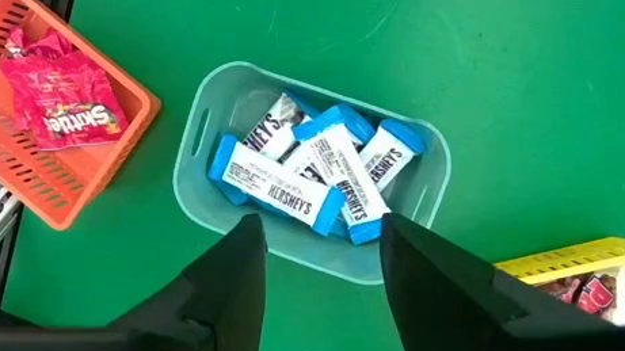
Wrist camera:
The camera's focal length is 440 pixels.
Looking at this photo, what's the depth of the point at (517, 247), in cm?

32.1 cm

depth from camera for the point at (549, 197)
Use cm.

31.4 cm

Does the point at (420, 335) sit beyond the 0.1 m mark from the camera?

No

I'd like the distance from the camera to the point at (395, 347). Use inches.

13.3 in

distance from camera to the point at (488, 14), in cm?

29.8 cm

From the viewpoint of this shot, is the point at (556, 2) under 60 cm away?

Yes

